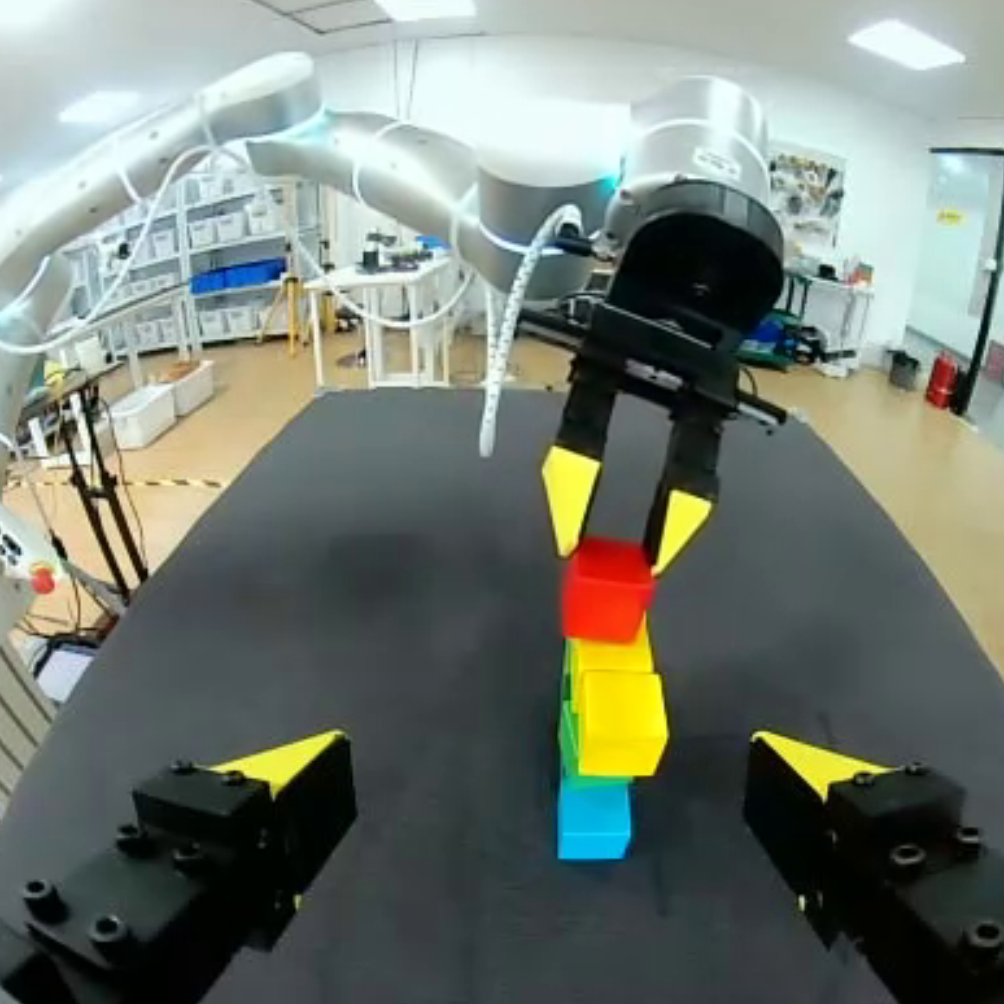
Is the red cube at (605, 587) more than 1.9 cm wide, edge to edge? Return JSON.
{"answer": true}
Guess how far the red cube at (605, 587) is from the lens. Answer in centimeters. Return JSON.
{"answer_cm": 20.8}
